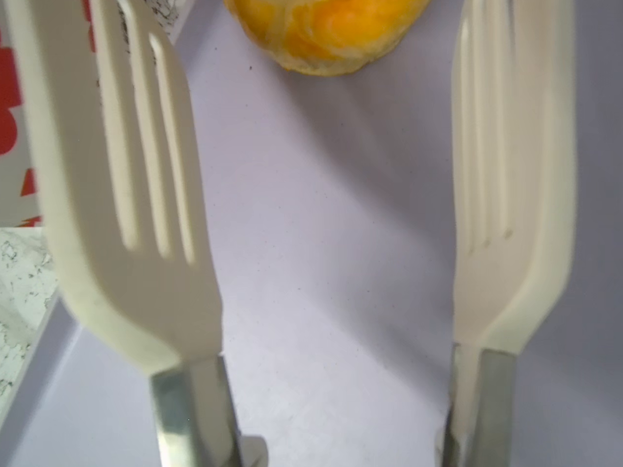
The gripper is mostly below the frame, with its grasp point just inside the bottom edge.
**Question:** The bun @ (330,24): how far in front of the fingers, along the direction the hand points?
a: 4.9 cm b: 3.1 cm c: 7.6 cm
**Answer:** a

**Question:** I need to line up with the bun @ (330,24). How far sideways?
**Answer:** Left 0.7 cm.

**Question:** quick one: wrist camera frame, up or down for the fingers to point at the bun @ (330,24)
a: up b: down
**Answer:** a

